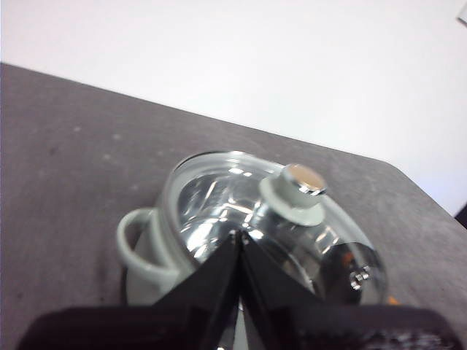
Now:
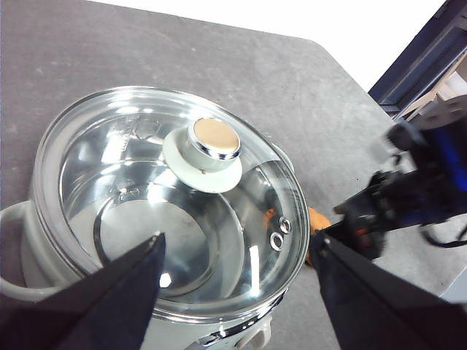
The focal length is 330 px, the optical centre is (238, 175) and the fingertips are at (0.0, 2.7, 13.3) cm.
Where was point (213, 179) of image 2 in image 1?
[300, 214]
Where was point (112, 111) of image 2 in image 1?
[222, 168]
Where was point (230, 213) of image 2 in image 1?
[299, 271]
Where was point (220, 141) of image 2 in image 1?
[309, 182]
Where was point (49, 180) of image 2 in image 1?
[173, 197]
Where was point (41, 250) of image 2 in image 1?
[159, 241]
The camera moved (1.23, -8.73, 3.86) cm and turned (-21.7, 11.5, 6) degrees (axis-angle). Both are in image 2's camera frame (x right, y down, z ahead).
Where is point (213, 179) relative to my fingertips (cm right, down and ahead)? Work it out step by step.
In image 1: (300, 214)
Lens distortion: small
With the camera's turn undone = (300, 214) rotated by (21.7, -11.5, -6) degrees = (230, 84)
Disparity in y = 84 - 179 = -95 px
Pixels from centre = 84 - 175 = -91 px
Depth = (focal length × move down - pixels from centre × move ahead) / disparity = (330 × (-8.73) - (-91) × 3.86) / (-95) = (-2880.9 - (-351.26)) / (-95) = -2529.64 / (-95) = 26.6 cm
Right of the camera = (x - centre x) × depth / focal length = (213 - 238) × 26.6 / 330 = -2.0 cm
Down from the camera = (y - centre y) × depth / focal length = (179 - 175) × 26.6 / 330 = 0.3 cm
Offset = (right, down, depth) - fingertips = (-2.0, 0.3, 26.6) - (0.0, 2.7, 13.3) = (-2.0, -2.4, 13.3) cm
Between the fingers? no
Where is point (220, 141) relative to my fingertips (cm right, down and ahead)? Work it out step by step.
In image 1: (309, 182)
Lens distortion: small
With the camera's turn undone = (309, 182) rotated by (21.7, -11.5, -6) degrees = (237, 48)
Disparity in y = 48 - 141 = -93 px
Pixels from centre = 48 - 175 = -127 px
Depth = (focal length × move down - pixels from centre × move ahead) / disparity = (330 × (-8.73) - (-127) × 3.86) / (-93) = (-2880.9 - (-490.22)) / (-93) = -2390.68 / (-93) = 25.7 cm
Right of the camera = (x - centre x) × depth / focal length = (220 - 238) × 25.7 / 330 = -1.4 cm
Down from the camera = (y - centre y) × depth / focal length = (141 - 175) × 25.7 / 330 = -2.6 cm
Offset = (right, down, depth) - fingertips = (-1.4, -2.6, 25.7) - (0.0, 2.7, 13.3) = (-1.4, -5.3, 12.4) cm
Between the fingers? no
